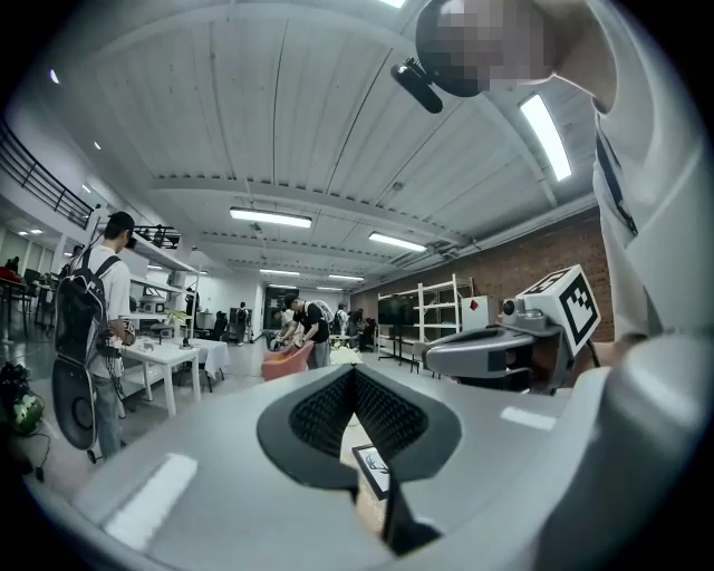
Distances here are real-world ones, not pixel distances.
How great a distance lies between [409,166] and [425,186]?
0.449 m

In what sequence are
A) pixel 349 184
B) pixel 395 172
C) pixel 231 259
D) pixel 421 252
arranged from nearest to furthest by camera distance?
pixel 395 172
pixel 349 184
pixel 421 252
pixel 231 259

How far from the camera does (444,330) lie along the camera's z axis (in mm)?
3805

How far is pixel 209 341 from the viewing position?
2.221 meters

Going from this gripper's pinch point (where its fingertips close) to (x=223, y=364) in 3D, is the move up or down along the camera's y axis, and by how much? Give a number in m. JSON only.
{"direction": "down", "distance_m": 1.289}

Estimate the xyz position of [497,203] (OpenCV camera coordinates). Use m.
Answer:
(2.355, -1.289, 2.104)

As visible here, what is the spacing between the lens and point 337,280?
579.9cm

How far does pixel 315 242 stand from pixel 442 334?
3920 mm

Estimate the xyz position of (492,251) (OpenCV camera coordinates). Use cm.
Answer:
(291.9, -64.2, 290.1)

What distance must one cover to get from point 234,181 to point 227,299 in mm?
4721

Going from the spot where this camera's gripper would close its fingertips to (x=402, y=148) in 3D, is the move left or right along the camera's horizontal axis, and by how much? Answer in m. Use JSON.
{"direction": "right", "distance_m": 0.532}

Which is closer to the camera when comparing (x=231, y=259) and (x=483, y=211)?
(x=483, y=211)

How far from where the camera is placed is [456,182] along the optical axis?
1.885m

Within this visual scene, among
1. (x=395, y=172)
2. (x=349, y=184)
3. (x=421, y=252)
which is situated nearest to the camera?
(x=395, y=172)

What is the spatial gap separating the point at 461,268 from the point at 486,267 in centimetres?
64.7

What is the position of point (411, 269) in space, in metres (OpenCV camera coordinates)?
(1.776, -0.391, 4.981)

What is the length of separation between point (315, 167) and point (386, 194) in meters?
1.088

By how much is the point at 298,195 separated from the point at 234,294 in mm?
4859

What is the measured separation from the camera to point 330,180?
205.7 cm

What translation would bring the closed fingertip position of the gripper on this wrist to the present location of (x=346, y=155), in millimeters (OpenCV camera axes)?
(-86, -1515, 1558)

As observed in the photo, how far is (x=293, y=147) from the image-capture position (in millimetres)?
1523

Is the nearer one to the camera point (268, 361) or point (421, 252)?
point (268, 361)

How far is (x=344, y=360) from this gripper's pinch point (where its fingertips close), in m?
0.531

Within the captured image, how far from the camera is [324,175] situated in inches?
77.64

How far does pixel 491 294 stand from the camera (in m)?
2.874

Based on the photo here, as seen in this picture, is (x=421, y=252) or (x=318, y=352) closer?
(x=318, y=352)

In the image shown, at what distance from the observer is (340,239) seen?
383.7 centimetres
